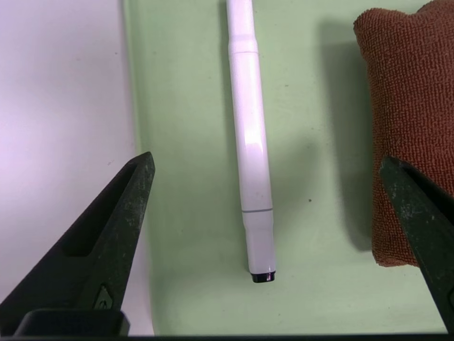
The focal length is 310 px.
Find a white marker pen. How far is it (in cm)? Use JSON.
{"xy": [250, 142], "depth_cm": 15.2}
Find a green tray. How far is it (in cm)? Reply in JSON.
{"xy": [187, 237], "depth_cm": 16.4}
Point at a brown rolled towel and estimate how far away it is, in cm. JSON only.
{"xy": [451, 118], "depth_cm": 12.0}
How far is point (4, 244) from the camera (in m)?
0.165
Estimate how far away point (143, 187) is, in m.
0.111
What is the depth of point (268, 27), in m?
0.167
